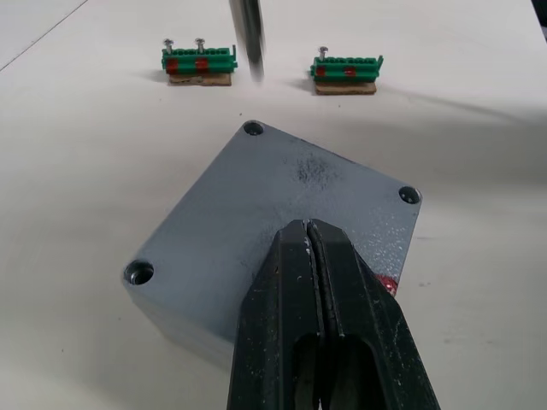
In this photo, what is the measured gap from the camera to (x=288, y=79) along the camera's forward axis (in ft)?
0.801

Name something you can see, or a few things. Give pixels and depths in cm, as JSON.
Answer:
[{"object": "lid", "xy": [282, 206], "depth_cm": 11.2}]

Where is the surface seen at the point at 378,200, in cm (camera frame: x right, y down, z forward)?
(3.7, -0.1, 11.8)

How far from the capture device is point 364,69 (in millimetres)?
230

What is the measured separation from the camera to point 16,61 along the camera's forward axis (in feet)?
0.744

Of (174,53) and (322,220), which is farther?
(174,53)

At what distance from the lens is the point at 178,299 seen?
93mm

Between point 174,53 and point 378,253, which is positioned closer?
point 378,253

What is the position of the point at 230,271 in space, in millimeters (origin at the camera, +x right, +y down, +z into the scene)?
(-12, 19, 96)

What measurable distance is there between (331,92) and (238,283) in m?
0.180

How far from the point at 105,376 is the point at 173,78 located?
0.181 metres

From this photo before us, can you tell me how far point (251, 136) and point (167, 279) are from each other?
0.209 feet

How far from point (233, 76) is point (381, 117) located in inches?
4.23

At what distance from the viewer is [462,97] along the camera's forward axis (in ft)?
0.837

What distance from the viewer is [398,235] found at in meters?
0.111

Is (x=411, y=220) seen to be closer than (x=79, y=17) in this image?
Yes

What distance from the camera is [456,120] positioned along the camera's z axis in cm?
23.8

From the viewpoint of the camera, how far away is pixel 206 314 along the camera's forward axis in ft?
0.303
